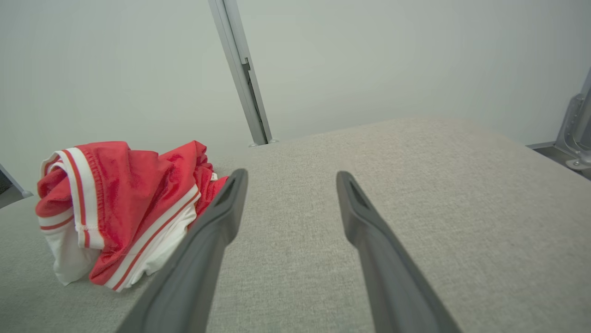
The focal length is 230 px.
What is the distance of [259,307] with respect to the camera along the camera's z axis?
0.572 ft

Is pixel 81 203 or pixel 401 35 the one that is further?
pixel 401 35

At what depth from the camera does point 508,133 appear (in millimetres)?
711

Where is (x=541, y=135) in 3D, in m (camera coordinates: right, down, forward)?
(0.820, -0.095, 0.711)

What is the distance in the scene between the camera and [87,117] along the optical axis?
702 mm

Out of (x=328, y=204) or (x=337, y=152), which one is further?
(x=337, y=152)

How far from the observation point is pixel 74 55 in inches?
23.99

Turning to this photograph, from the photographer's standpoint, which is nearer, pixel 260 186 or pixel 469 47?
pixel 260 186

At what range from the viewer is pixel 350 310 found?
0.531 feet

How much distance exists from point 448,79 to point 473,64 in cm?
7.1

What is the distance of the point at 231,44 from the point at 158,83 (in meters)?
0.247

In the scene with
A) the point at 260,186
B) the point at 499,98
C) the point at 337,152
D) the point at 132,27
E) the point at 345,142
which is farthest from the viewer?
the point at 499,98

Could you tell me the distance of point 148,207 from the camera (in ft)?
0.719

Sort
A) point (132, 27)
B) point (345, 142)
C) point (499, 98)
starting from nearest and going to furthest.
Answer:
point (345, 142) < point (132, 27) < point (499, 98)

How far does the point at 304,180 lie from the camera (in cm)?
30.1

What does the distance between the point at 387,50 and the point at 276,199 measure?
0.548 metres

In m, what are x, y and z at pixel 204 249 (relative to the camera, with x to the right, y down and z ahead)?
(-0.027, 0.025, 0.067)

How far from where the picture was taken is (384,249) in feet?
0.228

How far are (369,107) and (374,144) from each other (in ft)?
1.234

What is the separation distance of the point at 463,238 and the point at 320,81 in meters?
0.553

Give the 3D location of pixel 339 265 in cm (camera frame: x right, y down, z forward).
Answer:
(3.8, 8.6, 19.2)

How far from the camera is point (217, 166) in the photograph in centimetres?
39.2

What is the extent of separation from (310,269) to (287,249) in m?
0.031
